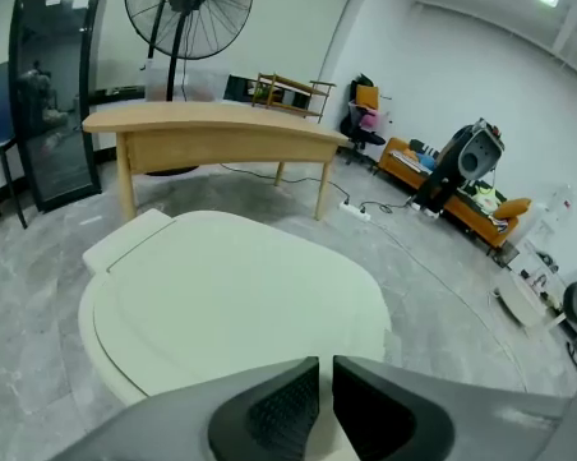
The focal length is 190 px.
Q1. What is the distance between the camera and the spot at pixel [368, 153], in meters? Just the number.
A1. 2.812

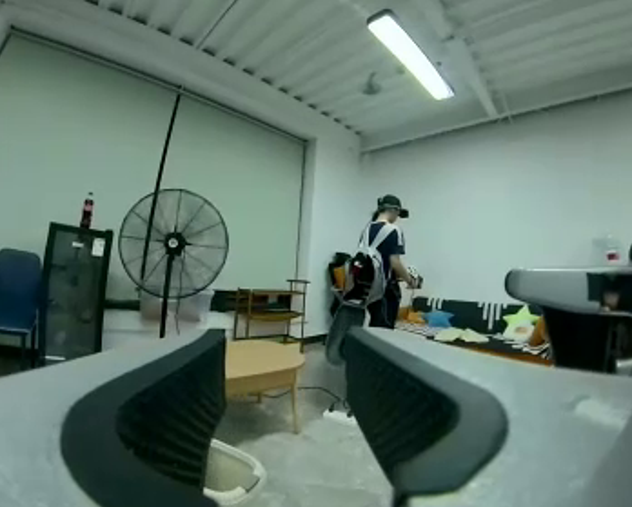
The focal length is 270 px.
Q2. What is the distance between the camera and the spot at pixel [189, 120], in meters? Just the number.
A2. 2.300

